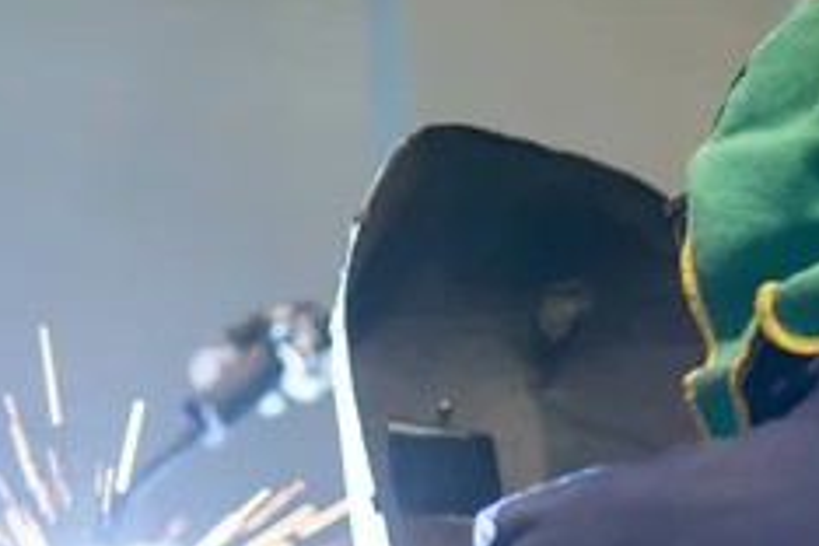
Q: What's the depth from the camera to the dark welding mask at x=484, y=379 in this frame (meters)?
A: The camera is 1.838 meters from the dark welding mask at x=484, y=379.
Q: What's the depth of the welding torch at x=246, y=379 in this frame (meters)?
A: The camera is 2.092 meters from the welding torch at x=246, y=379.
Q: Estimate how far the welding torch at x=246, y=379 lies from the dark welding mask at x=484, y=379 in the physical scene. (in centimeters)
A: Somewhere around 30.6 centimeters.
